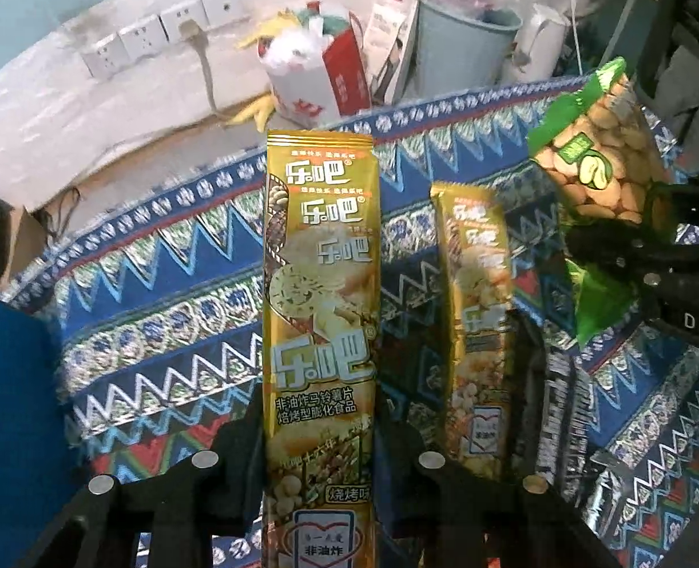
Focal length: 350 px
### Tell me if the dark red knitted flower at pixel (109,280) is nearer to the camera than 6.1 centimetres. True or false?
not visible

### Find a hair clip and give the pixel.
can't see any hair clip

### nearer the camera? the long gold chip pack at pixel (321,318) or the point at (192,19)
the long gold chip pack at pixel (321,318)

